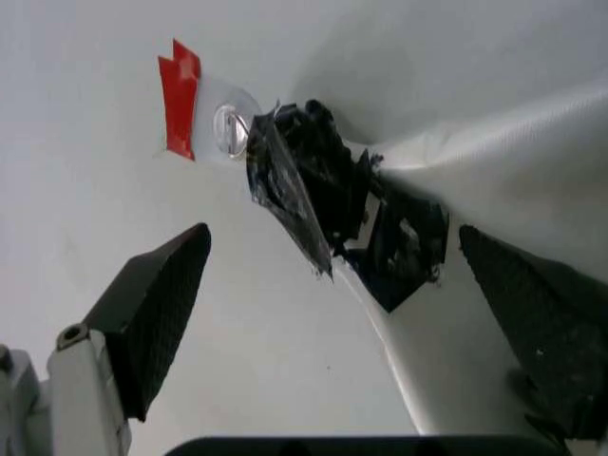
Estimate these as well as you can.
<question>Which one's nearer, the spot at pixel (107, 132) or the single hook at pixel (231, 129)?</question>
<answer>The single hook at pixel (231, 129) is in front.</answer>
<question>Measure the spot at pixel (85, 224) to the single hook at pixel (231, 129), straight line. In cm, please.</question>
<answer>Straight line: 23.6 centimeters.</answer>
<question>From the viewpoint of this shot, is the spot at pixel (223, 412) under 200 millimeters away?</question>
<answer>Nope</answer>
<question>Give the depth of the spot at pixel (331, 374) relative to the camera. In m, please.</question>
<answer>Somewhere near 0.265 meters.</answer>
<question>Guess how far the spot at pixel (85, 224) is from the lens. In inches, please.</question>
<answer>About 13.5 inches from the camera.</answer>
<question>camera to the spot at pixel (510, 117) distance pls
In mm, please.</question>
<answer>Approximately 136 millimeters.</answer>
